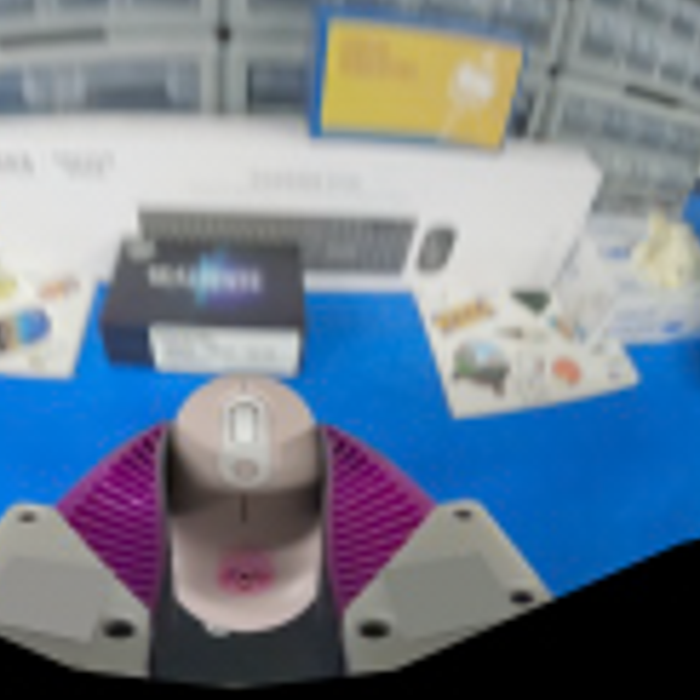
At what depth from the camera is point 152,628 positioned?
69 millimetres

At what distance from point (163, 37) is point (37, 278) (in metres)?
0.244

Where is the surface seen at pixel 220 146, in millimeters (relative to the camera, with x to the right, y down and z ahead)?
(-89, -143, 325)

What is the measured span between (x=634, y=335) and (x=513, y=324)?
142 mm

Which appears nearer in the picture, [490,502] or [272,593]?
[272,593]

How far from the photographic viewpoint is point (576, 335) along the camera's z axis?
45.7 cm

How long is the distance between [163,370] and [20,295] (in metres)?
0.158

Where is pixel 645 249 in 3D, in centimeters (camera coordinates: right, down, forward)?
(30.7, -7.8, 43.6)

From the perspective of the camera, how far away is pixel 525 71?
0.370 meters

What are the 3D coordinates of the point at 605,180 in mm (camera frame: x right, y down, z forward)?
(293, -163, 482)

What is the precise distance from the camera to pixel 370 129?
0.329 m

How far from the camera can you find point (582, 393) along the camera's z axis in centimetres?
41.4

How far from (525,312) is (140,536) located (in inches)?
17.16

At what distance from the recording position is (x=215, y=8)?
0.297m

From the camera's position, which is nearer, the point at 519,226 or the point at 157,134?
the point at 157,134

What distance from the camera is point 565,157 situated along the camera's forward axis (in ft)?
1.301

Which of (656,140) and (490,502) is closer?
(490,502)

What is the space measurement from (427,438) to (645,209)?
40.6 cm

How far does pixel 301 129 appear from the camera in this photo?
1.155 ft

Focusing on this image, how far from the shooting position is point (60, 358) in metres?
0.346

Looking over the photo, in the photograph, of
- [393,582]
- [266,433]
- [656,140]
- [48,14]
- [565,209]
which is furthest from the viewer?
[656,140]

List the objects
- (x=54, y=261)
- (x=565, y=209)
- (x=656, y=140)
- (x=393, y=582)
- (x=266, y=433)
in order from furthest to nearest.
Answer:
(x=656, y=140) → (x=565, y=209) → (x=54, y=261) → (x=266, y=433) → (x=393, y=582)

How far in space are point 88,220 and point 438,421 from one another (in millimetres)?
318
